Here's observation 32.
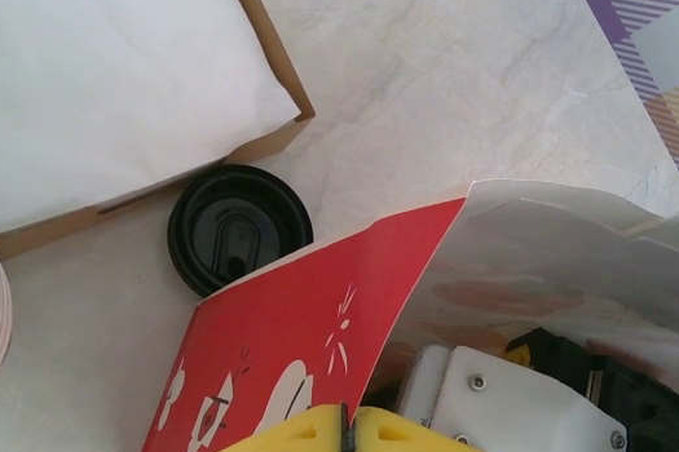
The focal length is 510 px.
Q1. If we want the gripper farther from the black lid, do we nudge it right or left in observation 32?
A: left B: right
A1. B

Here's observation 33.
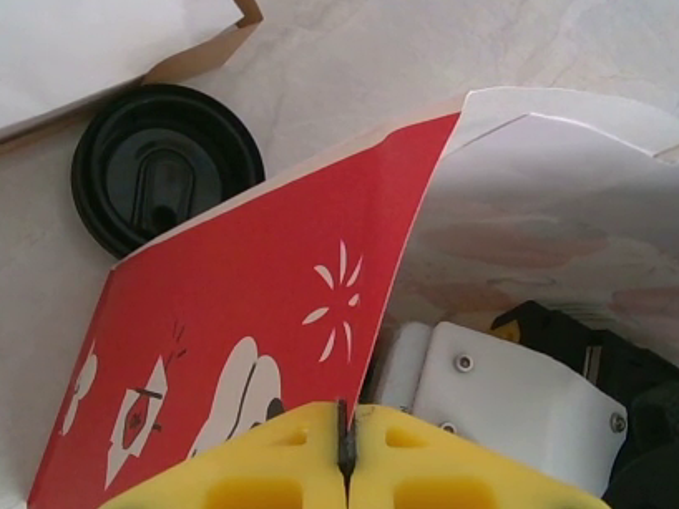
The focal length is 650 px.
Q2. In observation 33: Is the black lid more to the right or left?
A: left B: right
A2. A

